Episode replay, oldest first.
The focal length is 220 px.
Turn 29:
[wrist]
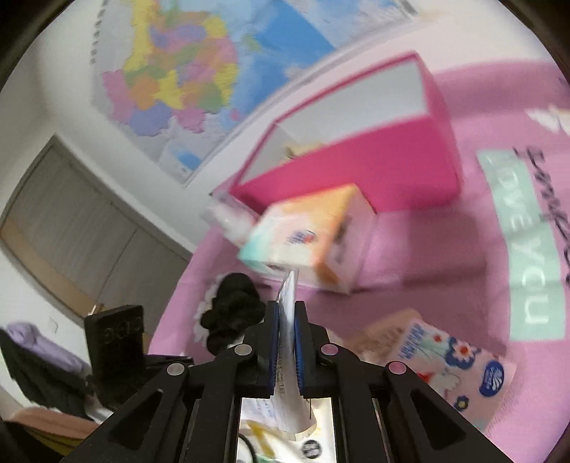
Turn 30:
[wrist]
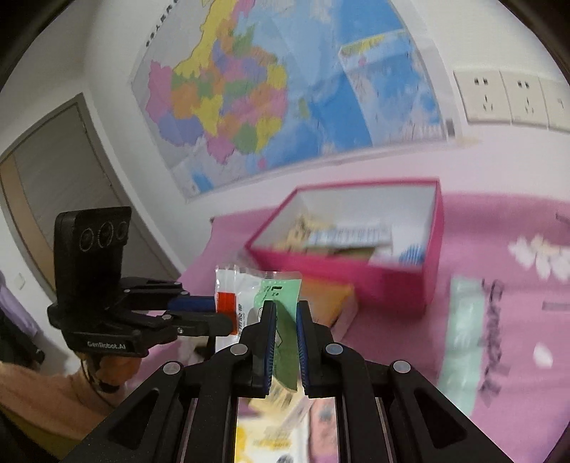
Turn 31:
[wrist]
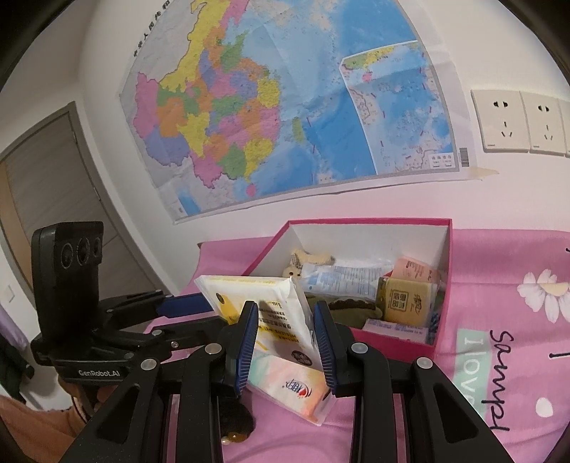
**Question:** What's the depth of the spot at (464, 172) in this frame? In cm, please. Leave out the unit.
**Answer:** 22.1

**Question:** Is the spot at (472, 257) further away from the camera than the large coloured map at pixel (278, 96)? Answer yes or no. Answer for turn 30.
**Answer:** No.

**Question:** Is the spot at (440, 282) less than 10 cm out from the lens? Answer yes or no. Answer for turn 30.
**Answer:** No.

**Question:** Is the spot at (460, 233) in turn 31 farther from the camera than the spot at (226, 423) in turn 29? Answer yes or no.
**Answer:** Yes.

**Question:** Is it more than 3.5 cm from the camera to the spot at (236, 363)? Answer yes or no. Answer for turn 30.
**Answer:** Yes.

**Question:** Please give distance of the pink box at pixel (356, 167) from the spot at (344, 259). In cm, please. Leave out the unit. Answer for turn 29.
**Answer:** 7.5

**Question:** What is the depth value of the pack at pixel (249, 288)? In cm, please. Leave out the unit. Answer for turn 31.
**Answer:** 13.4

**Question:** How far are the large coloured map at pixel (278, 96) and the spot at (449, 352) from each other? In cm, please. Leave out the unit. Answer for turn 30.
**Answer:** 49.2

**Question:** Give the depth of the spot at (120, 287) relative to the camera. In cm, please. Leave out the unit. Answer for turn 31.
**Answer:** 110.0

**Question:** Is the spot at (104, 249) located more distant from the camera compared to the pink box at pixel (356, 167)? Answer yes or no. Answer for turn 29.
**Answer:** Yes.

